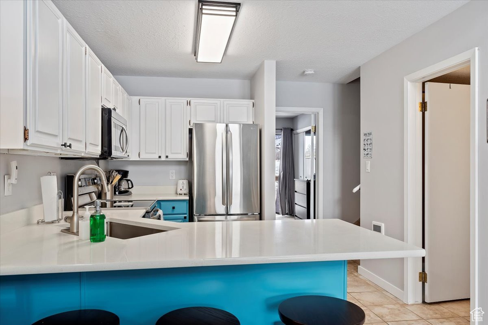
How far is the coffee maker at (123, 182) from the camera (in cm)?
420.7
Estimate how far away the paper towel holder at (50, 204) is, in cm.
216.0
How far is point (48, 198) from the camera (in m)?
2.084
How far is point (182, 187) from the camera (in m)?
4.336
